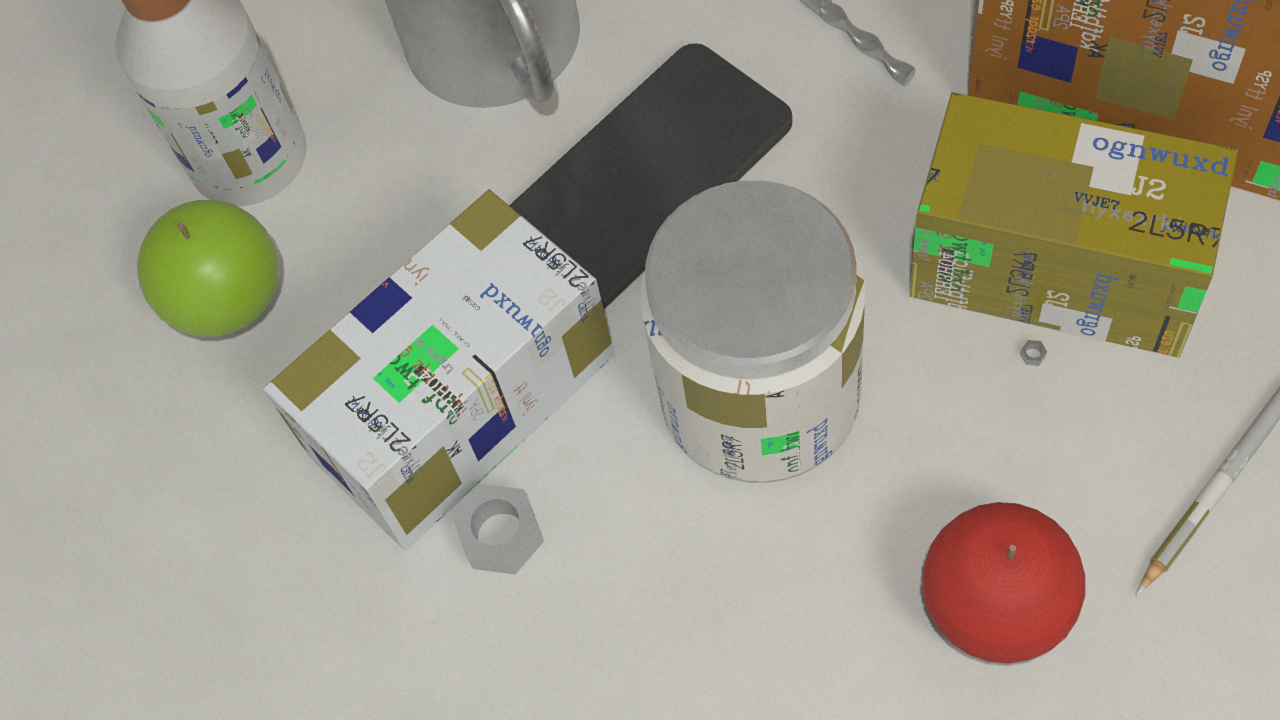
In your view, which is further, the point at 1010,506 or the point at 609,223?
the point at 609,223

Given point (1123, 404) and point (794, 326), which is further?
point (1123, 404)

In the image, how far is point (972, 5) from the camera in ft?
2.75

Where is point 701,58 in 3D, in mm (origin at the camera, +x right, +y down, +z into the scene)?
(29, -144, 829)

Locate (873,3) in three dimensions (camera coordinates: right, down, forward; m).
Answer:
(0.113, -0.173, 0.844)

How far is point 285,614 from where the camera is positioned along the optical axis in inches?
28.90

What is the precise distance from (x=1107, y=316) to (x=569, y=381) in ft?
0.75

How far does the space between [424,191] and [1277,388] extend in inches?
15.41

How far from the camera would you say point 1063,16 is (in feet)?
2.38

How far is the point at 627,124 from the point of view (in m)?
0.82

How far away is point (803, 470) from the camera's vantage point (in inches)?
28.82

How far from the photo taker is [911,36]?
83.3 cm

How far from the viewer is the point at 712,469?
0.74m

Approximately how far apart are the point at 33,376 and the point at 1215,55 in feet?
1.76

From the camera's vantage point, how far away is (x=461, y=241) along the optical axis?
0.72 m

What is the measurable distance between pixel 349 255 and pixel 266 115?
2.91 inches

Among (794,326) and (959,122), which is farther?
(959,122)
